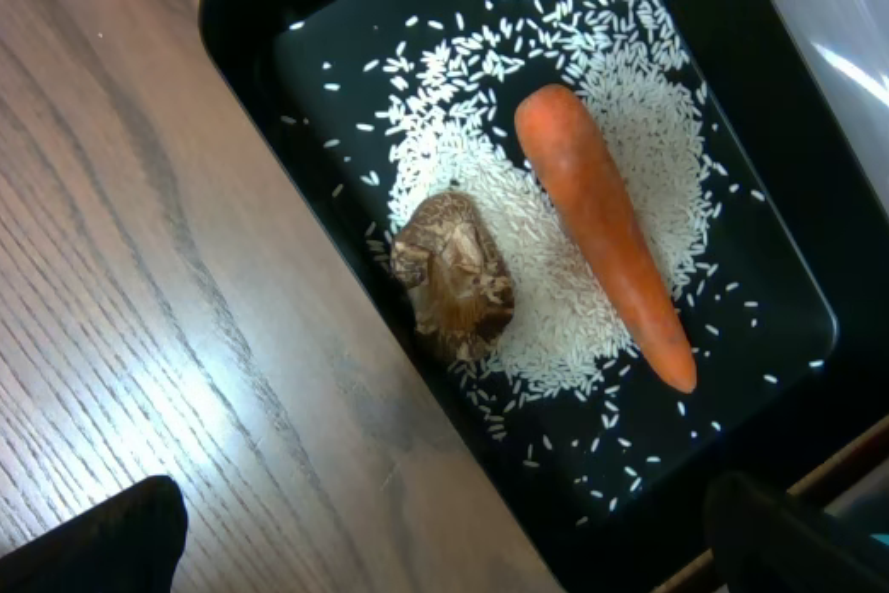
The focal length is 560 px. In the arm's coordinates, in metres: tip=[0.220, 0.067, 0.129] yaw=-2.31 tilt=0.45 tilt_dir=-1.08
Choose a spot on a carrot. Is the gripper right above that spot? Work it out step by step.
Carrot: pixel (562, 142)
Going straight down, the gripper lands at: (392, 375)
Offset right in the image ≈ 0.061 m
Offset up in the image ≈ 0.092 m
Image right, in the arm's axes = (cos(yaw), sin(yaw)) = (cos(-2.31), sin(-2.31)) = (-0.674, -0.739)
Image up, in the arm's axes = (-sin(yaw), cos(yaw)) = (0.739, -0.674)
Move = offset right · image right + offset up · image up = 0.061 · (-0.674, -0.739) + 0.092 · (0.739, -0.674) = (0.027, -0.107) m
New position = tip + move = (0.220, 0.067) + (0.027, -0.107) = (0.247, -0.040) m
Length of the move = √(0.027² + (-0.107)²) = 0.110 m
Lined up (within 0.02 m)? 0.110 ≥ 0.02, so no
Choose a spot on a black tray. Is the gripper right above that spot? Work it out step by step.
Black tray: pixel (804, 246)
Going straight down, the gripper lands at: (392, 375)
Offset right in the image ≈ 0.187 m
Offset up in the image ≈ 0.058 m
Image right, in the arm's axes = (cos(yaw), sin(yaw)) = (cos(-2.31), sin(-2.31)) = (-0.674, -0.739)
Image up, in the arm's axes = (-sin(yaw), cos(yaw)) = (0.739, -0.674)
Move = offset right · image right + offset up · image up = 0.187 · (-0.674, -0.739) + 0.058 · (0.739, -0.674) = (-0.083, -0.177) m
New position = tip + move = (0.220, 0.067) + (-0.083, -0.177) = (0.137, -0.110) m
Length of the move = √((-0.083)² + (-0.177)²) = 0.195 m
Lined up (within 0.02 m)? 0.195 ≥ 0.02, so no
